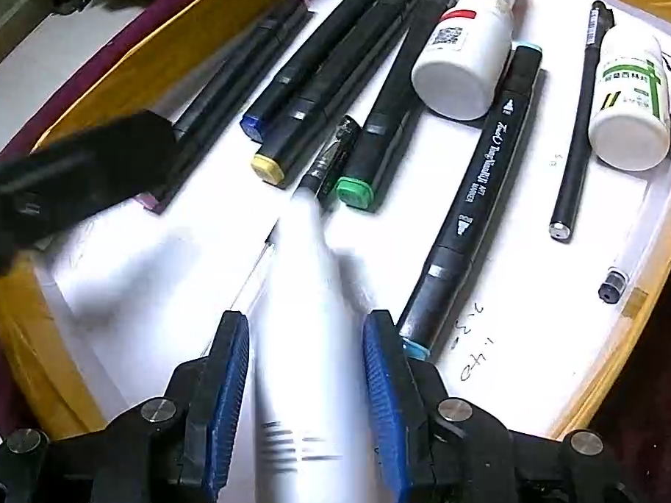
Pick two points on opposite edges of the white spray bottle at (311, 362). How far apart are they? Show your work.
Real size ≈ 2.5 cm
Opposite edges: (253, 364), (362, 361)
Apparent size = √((362 - 253)² + (364 - 361)²) = 109 px
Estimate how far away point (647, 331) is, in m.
0.114
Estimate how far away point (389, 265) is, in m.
0.153
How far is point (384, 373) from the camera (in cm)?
8.9
